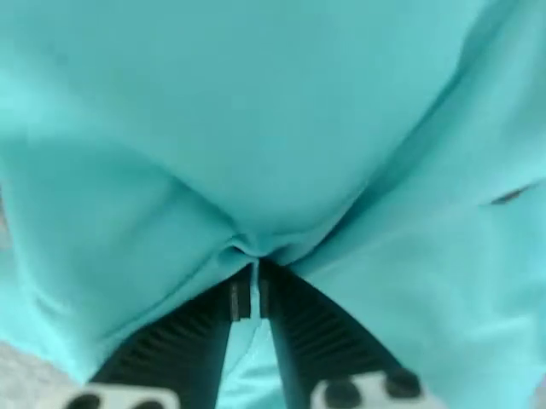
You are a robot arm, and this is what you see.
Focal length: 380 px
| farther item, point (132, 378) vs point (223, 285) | point (223, 285) |
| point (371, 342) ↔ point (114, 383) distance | 5.6 cm |
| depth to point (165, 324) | 9.6 cm |
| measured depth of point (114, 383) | 7.7 cm |
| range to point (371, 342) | 8.9 cm |
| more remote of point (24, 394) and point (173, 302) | point (24, 394) |
